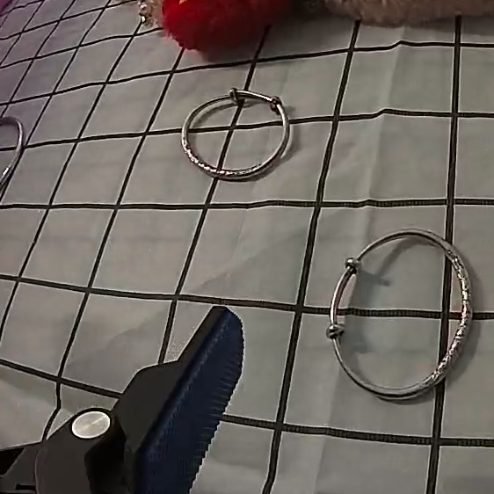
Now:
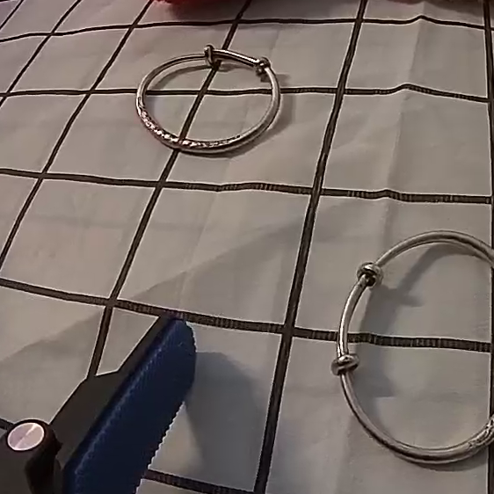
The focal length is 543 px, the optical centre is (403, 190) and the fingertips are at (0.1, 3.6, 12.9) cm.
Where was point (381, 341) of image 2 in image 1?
[363, 313]
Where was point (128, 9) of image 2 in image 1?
[167, 55]
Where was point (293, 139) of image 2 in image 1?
[301, 162]
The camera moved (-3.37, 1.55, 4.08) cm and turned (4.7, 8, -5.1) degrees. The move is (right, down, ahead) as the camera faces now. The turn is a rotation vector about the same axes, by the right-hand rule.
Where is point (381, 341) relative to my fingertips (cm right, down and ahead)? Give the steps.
Same point in image 1: (363, 313)
Lens distortion: small
Without the rotation = (363, 313) rotated by (-4.7, -8, 5.1) degrees = (270, 356)
Disparity in x = 270 - 381 = -111 px
Pixels from centre = 270 - 403 = -133 px
Depth = (focal length × move right - pixels from centre × move ahead) / disparity = (543 × (-3.37) - (-133) × 4.08) / (-111) = (-1829.91 - (-542.64)) / (-111) = -1287.27 / (-111) = 11.6 cm
Right of the camera = (x - centre x) × depth / focal length = (381 - 403) × 11.6 / 543 = -0.5 cm
Down from the camera = (y - centre y) × depth / focal length = (341 - 190) × 11.6 / 543 = 3.2 cm
Offset = (right, down, depth) - fingertips = (-0.5, 3.2, 11.6) - (0.1, 3.6, 12.9) = (-0.6, -0.4, -1.3) cm
Between the fingers? yes
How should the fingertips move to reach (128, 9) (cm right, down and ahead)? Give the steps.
Same point in image 1: (167, 55)
Lens distortion: too large to triangulate
Depth by eye ≈ 20.2 cm
Right of the camera ≈ -11.8 cm
Down from the camera ≈ -7.8 cm
Offset = (right, down, depth) - fingertips = (-11.8, -7.8, 20.2) - (0.1, 3.6, 12.9) = (-11.9, -11.4, 7.3) cm
Between the fingers? no
